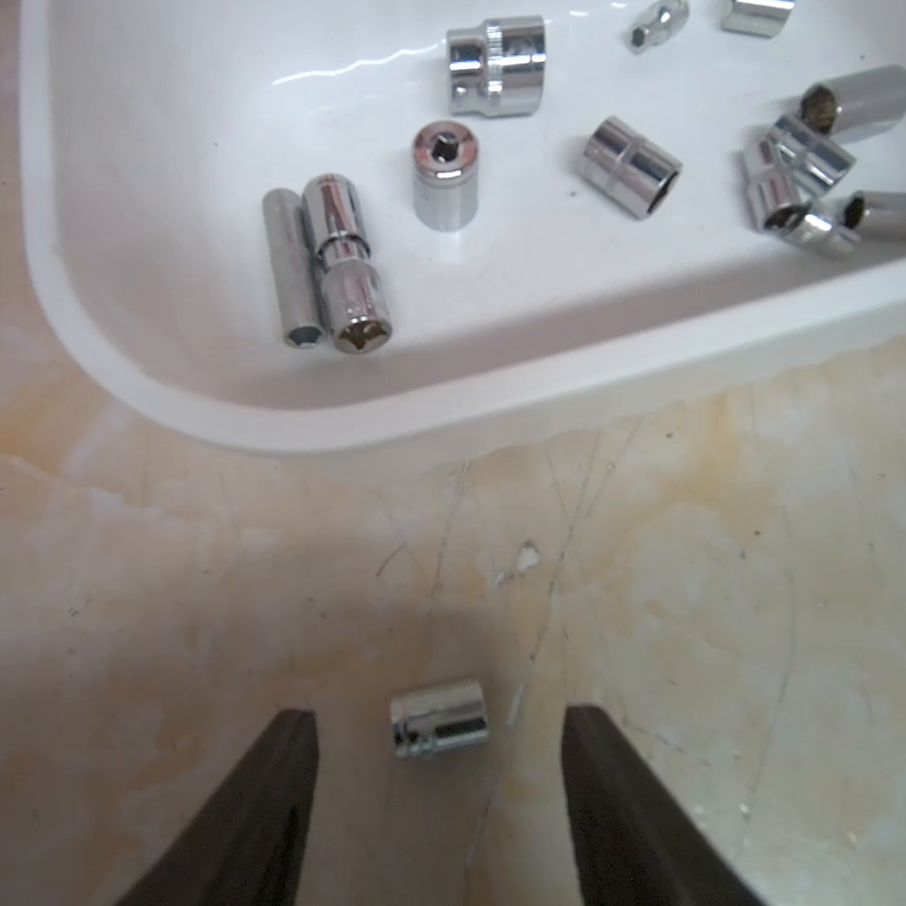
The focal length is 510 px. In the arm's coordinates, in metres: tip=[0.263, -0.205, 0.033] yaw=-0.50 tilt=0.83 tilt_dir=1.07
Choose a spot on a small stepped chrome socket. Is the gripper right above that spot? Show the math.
Small stepped chrome socket: at (496, 54)
Going straight down, the gripper lands at: (435, 721)
Error right in the picture ≈ 0.019 m
Error up in the picture ≈ 0.172 m
Picture right, in the arm's axes = (cos(yaw), sin(yaw)) = (cos(-0.50), sin(-0.50)) = (0.878, -0.479)
Picture up, in the arm's axes = (-sin(yaw), cos(yaw)) = (0.479, 0.878)
Move = error right × picture right + error up × picture up = 0.019 × (0.878, -0.479) + 0.172 × (0.479, 0.878) = (0.099, 0.142) m
New position = tip + move = (0.263, -0.205) + (0.099, 0.142) = (0.362, -0.063) m
Length of the move = √(0.099² + 0.142²) = 0.173 m
Lined up (within 0.02 m)? 0.173 ≥ 0.02, so no
